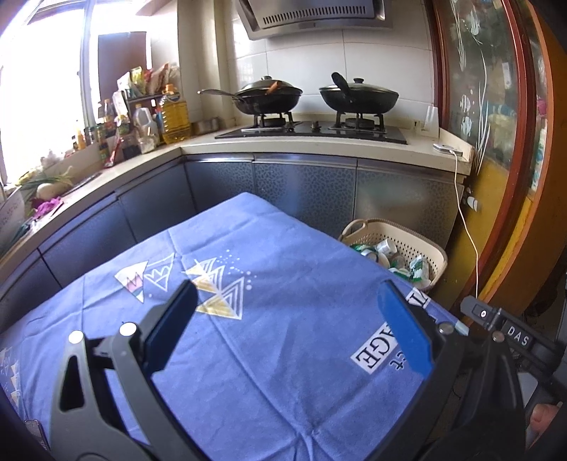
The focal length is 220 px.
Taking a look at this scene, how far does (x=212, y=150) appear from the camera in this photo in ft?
2.656

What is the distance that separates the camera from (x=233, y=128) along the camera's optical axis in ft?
3.660

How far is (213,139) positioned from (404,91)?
0.951m

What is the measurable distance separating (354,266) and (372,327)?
107mm

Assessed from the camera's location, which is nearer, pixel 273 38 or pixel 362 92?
pixel 362 92

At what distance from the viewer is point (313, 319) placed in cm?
27.6

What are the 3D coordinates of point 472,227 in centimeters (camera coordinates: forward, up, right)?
(48.8, -1.1, 56.5)

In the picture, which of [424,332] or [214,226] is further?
[214,226]

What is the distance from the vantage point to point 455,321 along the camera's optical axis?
0.767 ft

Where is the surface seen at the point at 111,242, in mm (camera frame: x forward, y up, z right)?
(622, -69, -657)

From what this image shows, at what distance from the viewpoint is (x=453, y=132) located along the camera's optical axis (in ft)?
2.110

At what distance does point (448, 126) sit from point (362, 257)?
848 millimetres

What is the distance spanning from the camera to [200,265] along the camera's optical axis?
14.03 inches

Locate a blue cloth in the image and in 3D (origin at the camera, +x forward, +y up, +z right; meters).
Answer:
[269, 269], at (0.338, -0.071, -0.028)

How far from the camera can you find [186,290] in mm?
97

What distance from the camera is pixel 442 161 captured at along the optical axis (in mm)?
496

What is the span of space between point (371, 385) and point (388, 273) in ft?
0.587

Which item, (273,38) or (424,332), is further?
(273,38)
